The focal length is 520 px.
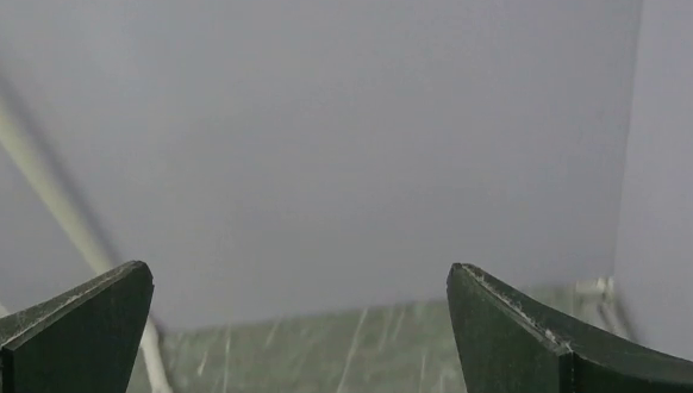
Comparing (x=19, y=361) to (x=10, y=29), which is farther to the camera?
(x=10, y=29)

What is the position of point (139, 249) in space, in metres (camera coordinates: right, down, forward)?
(-0.332, 0.085, 0.810)

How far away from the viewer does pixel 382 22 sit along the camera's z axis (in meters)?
0.603

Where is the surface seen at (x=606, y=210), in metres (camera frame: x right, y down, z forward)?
(0.365, 0.020, 0.743)

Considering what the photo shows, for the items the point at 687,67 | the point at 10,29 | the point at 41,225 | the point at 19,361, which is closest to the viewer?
the point at 19,361

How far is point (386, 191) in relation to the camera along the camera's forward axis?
0.734 m

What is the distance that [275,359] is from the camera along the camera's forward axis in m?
0.811

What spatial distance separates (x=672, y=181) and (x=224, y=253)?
0.605m

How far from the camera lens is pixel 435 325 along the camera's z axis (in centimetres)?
80.2

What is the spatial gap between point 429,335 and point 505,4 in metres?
0.473

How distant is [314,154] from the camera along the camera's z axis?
0.702m

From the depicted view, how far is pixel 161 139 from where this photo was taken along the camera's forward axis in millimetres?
697

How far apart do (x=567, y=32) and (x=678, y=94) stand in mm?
135

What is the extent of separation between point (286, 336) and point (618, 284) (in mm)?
522

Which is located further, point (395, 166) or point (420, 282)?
point (420, 282)

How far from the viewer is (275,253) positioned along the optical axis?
0.804m

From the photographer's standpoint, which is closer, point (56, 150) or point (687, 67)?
point (687, 67)

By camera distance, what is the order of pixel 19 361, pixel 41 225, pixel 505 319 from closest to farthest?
pixel 19 361
pixel 505 319
pixel 41 225

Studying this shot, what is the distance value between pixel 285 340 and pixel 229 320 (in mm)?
120

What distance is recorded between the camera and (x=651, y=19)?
57.2 centimetres

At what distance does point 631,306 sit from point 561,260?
0.111m

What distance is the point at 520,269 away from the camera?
2.664ft

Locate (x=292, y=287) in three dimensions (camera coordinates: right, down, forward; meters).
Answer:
(-0.090, 0.151, 0.846)
